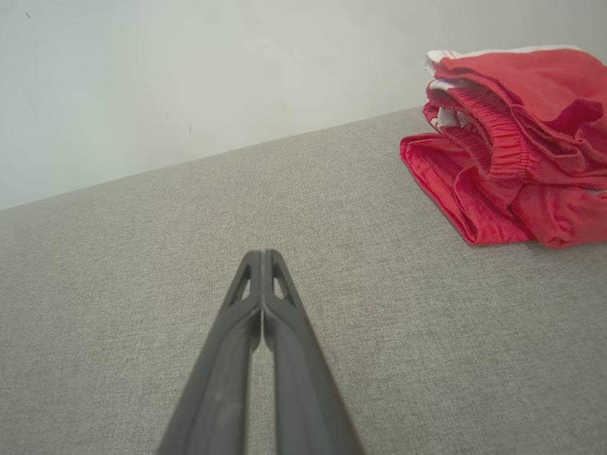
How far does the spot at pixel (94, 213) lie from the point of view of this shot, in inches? 13.5
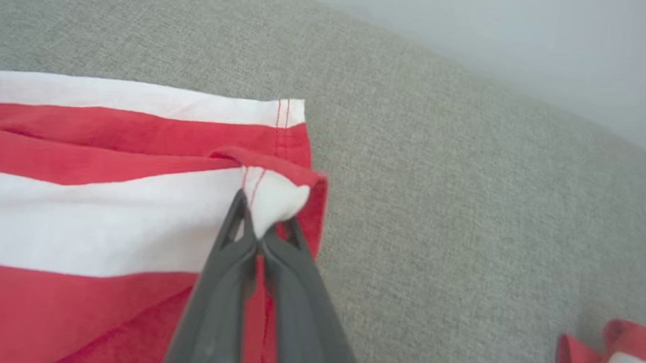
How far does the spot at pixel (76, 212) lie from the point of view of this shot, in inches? 5.6
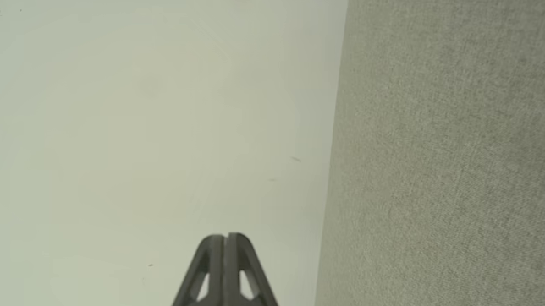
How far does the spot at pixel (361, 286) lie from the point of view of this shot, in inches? 13.6
